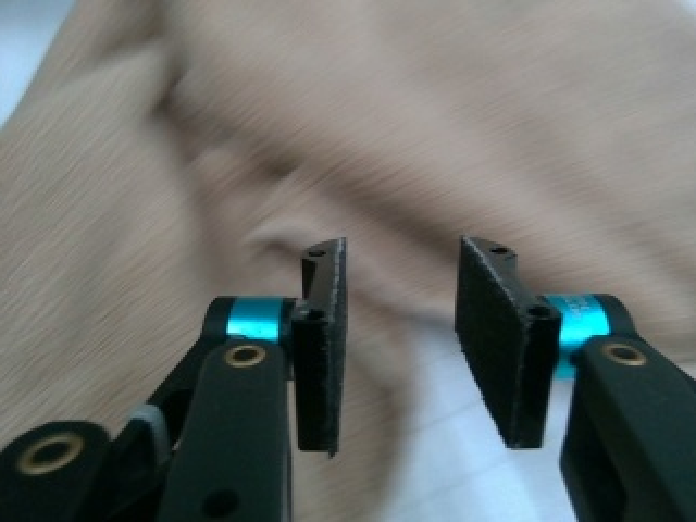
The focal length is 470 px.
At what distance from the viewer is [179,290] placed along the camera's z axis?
18.1cm

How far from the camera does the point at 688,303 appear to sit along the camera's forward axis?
0.174 metres

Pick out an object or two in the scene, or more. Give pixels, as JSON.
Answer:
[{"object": "towel", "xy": [547, 140]}]

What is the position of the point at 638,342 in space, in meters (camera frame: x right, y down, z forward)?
(0.045, 0.013, 0.072)

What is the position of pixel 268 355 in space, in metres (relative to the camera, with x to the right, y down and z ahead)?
(-0.012, 0.014, 0.070)

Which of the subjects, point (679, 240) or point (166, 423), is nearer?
point (166, 423)

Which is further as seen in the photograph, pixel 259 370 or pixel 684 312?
pixel 684 312

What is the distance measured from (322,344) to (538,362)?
34 millimetres

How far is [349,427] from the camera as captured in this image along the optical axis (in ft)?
0.518

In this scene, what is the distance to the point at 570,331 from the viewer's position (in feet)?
0.248

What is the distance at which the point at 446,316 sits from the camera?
0.178 meters

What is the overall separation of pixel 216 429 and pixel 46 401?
144 mm

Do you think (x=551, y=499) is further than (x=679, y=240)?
No

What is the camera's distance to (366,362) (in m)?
0.170

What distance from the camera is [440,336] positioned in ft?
0.571

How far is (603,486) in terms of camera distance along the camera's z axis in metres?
0.064

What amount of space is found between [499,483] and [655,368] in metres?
0.099

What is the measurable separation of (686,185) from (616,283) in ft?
0.210
